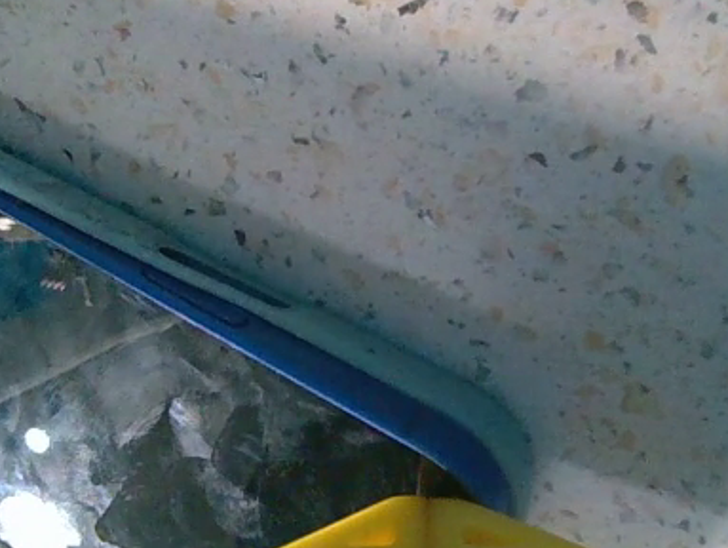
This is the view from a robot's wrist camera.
Question: in the picture how much farther away point (37, 495) is than point (574, 2)
Report lengths in centimetres. Answer in JSON.
Answer: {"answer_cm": 5.6}

Question: in the picture how much farther away point (46, 383) is than point (341, 370)
Report lengths in centimetres. Answer in JSON.
Answer: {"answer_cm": 3.1}

Question: in the picture how much farther away point (173, 217) is than point (449, 132)
Report lengths in centimetres. Answer in JSON.
Answer: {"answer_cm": 2.4}

Question: Checking: how far is point (173, 217) from the pale blue-rimmed case at pixel (286, 320) in centimetres? Answer in JSON.
Answer: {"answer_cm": 2.7}

Question: What's the distance from my viewpoint to the pale blue-rimmed case at pixel (286, 320) in centimetres? Answer in JSON.
Answer: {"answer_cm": 10.7}

Question: Under 20 cm from the camera, point (652, 472)? Answer in JSON.
Answer: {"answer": true}

